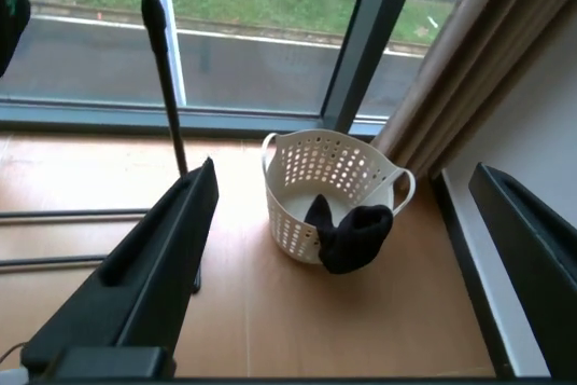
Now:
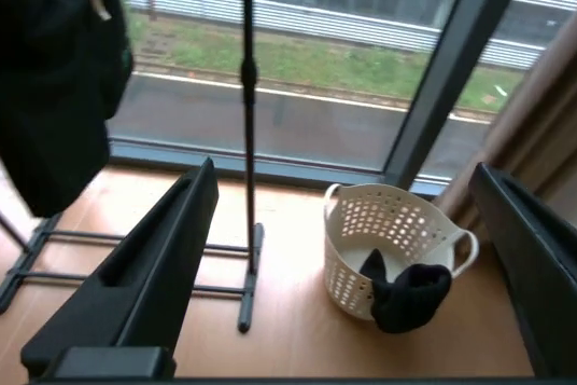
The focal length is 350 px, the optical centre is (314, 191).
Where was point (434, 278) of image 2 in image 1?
[376, 219]
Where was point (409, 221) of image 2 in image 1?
[350, 164]
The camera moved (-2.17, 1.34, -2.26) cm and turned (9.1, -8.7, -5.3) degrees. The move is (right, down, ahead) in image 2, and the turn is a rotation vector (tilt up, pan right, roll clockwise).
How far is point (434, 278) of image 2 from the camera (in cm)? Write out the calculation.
In image 1: (376, 219)
Lens distortion: small
With the camera's turn undone = (376, 219) rotated by (-9.1, 8.7, 5.3) degrees = (430, 287)
Disparity in y = 287 - 278 = 9 px, too small to triangulate
Depth ≈ 97.2 cm
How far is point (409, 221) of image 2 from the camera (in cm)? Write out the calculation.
In image 1: (350, 164)
Lens distortion: small
With the camera's turn undone = (350, 164) rotated by (-9.1, 8.7, 5.3) degrees = (405, 226)
Disparity in y = 226 - 221 = 5 px, too small to triangulate
Depth ≈ 116.0 cm
